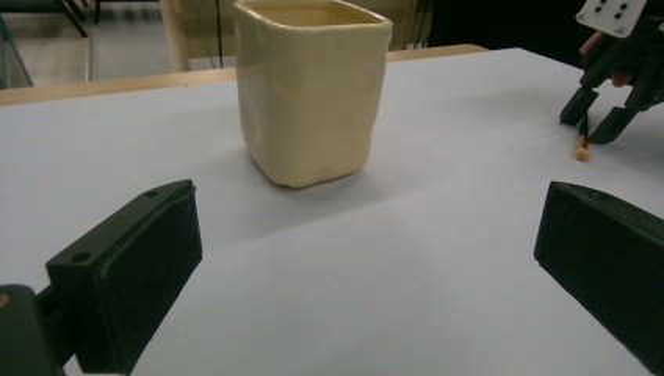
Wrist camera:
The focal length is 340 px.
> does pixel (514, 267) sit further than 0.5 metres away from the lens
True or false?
False
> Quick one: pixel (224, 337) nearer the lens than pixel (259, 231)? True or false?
True
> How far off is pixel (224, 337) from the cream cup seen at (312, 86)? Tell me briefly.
About 0.139 metres apart.
